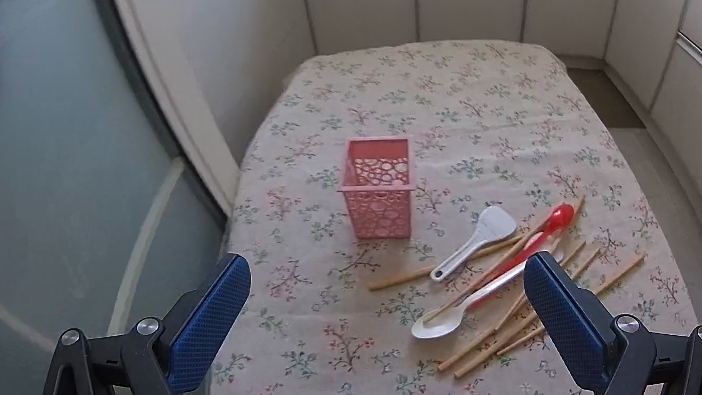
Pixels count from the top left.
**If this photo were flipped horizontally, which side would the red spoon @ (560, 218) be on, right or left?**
left

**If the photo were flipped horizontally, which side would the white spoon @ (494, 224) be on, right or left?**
left

